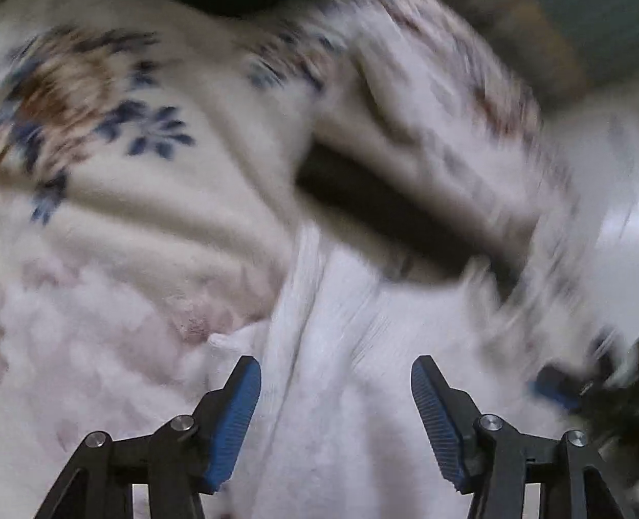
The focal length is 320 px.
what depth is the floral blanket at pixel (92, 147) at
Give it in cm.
18.1 centimeters.
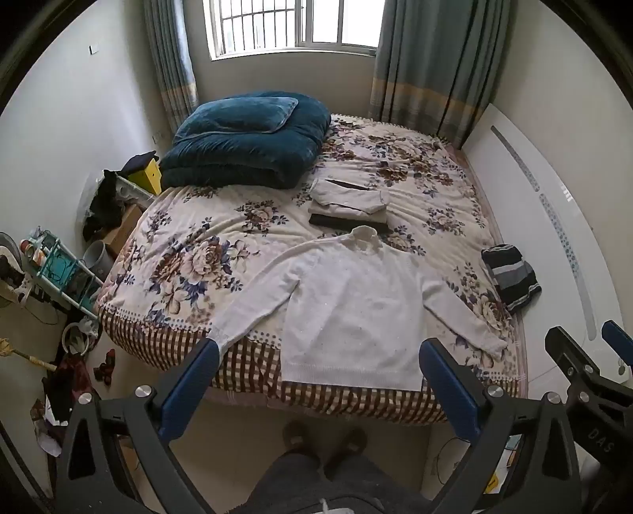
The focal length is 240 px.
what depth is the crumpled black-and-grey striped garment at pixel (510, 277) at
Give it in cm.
83.5 centimeters.
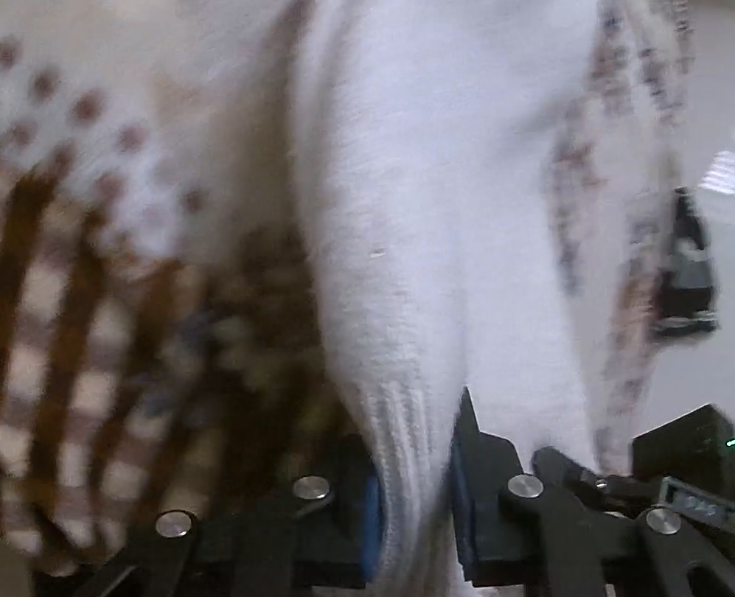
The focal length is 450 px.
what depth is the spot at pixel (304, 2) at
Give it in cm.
16.5 centimeters.
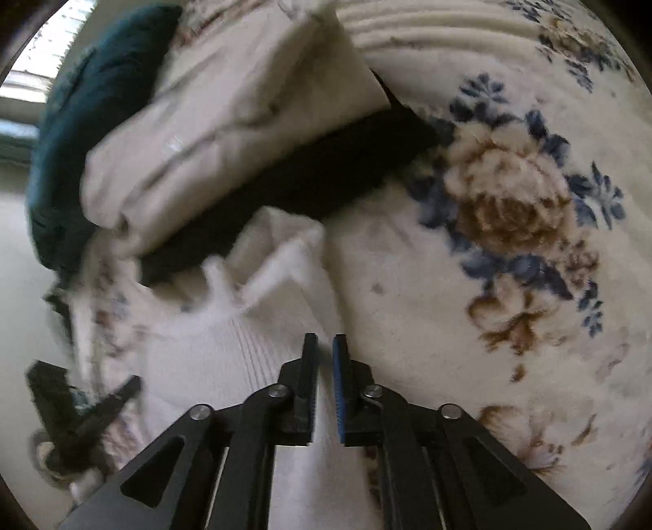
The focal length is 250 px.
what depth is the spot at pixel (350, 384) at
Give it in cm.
8.8 centimeters.
